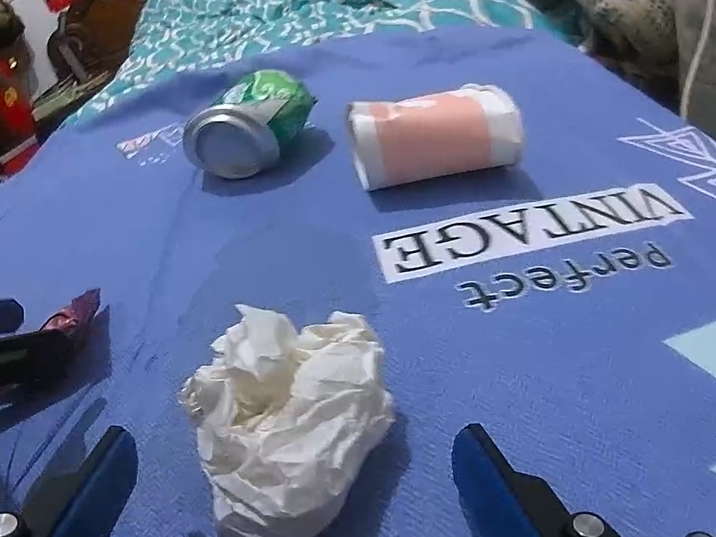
Jaw opening for the tissue near [290, 423]? Round it.
0.05m

what depth is the tissue near [290, 423] at
Round it.
0.11m

What's the distance between the tissue near [290, 423] and the can near [250, 125]? Round it.
0.21m

